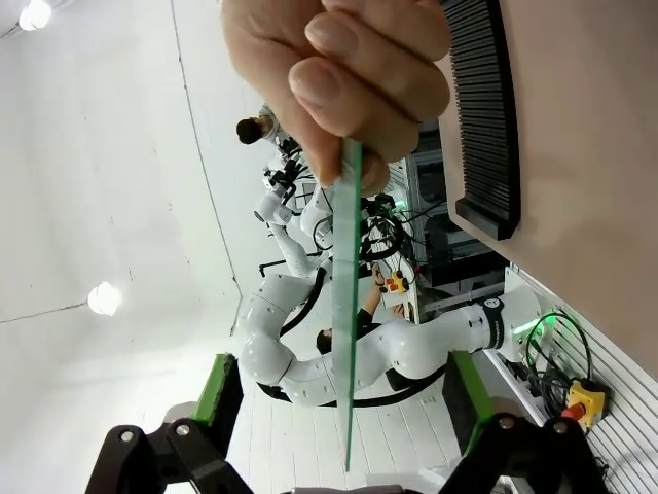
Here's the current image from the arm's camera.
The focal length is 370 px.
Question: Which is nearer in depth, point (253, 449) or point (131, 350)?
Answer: Point (253, 449).

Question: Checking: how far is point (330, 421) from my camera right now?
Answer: 3.12 m.

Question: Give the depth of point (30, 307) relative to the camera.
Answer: 4.06 m.

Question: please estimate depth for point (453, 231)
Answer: 2.18 m.

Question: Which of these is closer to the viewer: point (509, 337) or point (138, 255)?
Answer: Point (509, 337).

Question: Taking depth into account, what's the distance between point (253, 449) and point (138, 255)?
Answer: 3.48 m.

